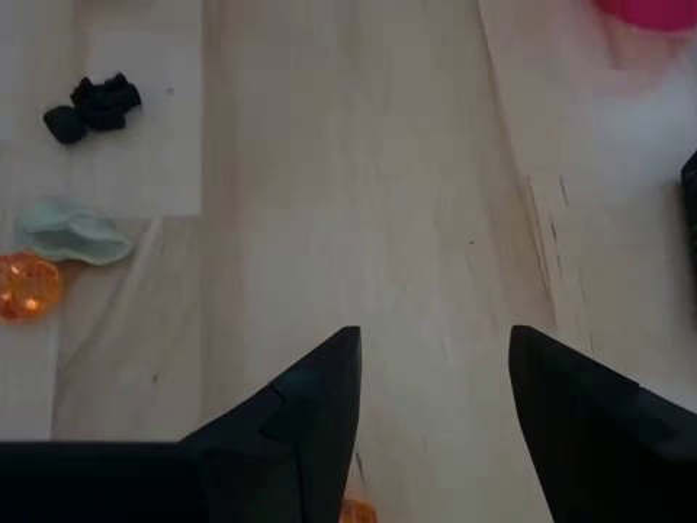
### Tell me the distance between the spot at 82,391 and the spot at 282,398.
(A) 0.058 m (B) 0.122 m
(B) 0.122 m

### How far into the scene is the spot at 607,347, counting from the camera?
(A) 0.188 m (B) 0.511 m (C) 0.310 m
(A) 0.188 m

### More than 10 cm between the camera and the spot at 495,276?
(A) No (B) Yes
(B) Yes

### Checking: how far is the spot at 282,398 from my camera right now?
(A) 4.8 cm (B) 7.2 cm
(B) 7.2 cm

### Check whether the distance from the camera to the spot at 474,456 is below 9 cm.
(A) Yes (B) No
(B) No

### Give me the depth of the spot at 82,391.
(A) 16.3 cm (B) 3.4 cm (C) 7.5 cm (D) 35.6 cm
(A) 16.3 cm

